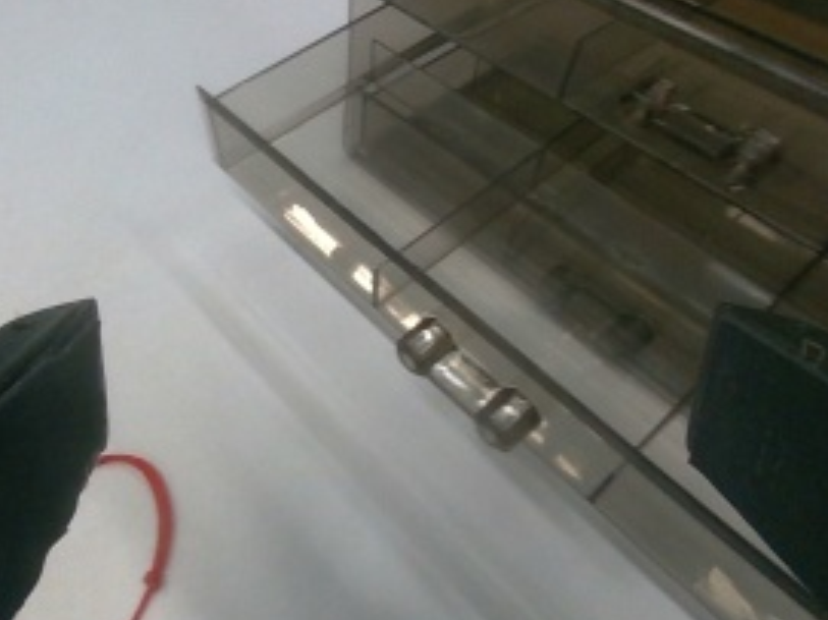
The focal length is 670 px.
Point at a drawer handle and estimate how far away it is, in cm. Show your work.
Pixel: (499, 407)
Edges: (411, 331), (523, 434)
Apparent span = sqrt((523 - 411)^2 + (434 - 331)^2) = 152 px
Real span: about 3.4 cm
Distance from the camera = focal length * real span / apparent span = 670 * 3.4 / 152 = 15.0 cm
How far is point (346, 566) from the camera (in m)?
0.175
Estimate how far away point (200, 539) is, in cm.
17.9
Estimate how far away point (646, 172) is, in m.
0.168
